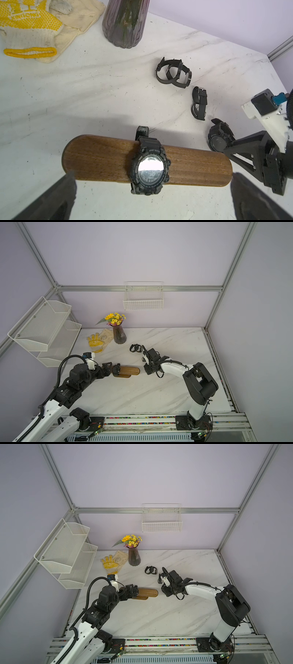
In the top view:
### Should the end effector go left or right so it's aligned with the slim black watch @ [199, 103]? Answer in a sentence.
Relative to the gripper, the slim black watch @ [199, 103] is on the right.

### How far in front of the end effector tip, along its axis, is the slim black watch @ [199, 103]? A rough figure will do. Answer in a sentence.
Counting only the direction the gripper points, the slim black watch @ [199, 103] is ahead of the jaw tips by 27 cm.

